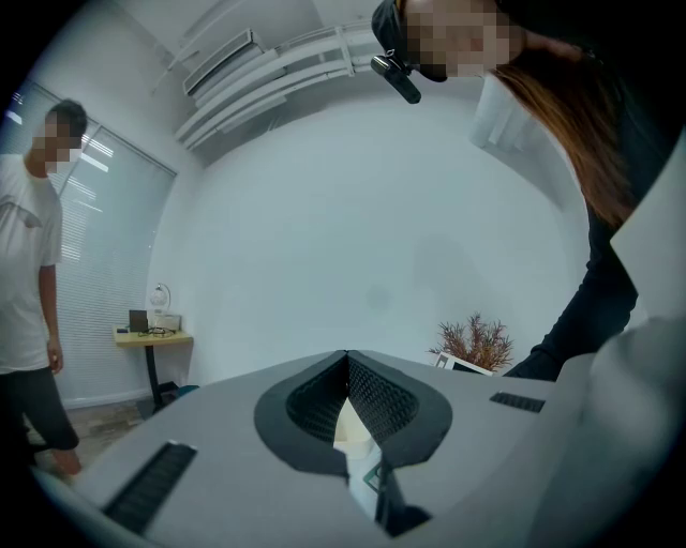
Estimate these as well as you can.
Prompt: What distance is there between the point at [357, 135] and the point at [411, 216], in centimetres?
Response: Approximately 73 centimetres

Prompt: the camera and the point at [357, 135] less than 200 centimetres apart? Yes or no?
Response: Yes

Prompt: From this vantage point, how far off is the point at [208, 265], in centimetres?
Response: Approximately 104 centimetres

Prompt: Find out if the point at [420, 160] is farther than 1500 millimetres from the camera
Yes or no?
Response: No

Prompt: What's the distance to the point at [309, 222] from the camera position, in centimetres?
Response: Approximately 85 centimetres

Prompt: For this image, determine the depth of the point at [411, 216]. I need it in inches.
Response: Approximately 28 inches

